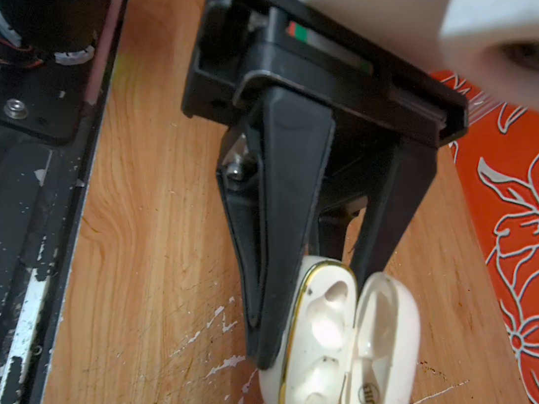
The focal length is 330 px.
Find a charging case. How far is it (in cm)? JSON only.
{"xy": [341, 371], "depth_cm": 10.1}
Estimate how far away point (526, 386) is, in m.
0.643
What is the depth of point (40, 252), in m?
0.233
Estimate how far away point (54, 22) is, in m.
0.255
